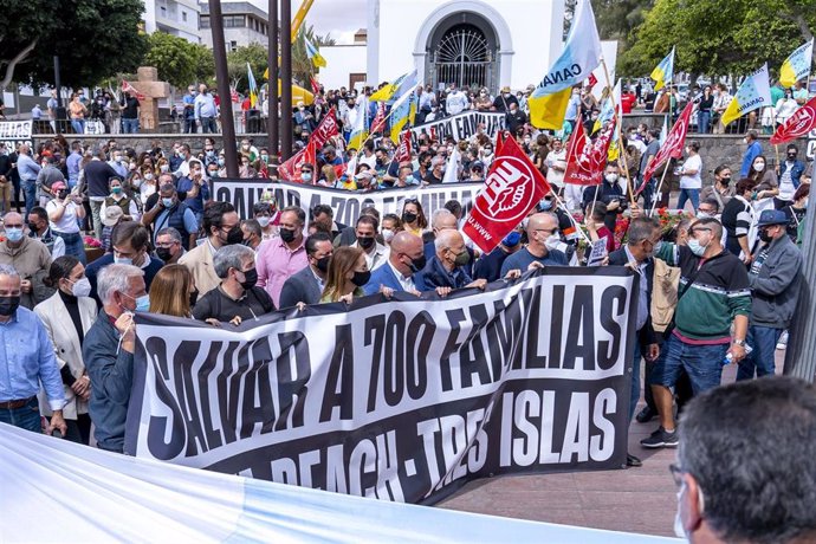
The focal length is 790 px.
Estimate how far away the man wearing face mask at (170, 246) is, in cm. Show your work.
Edges: (170, 227), (170, 264)
Real size ≈ 29.9 cm
Size in the image = 264 - 227 = 37 px
Depth = focal length * real size / size in the image = 790 * 29.9 / 37 = 638.4 cm
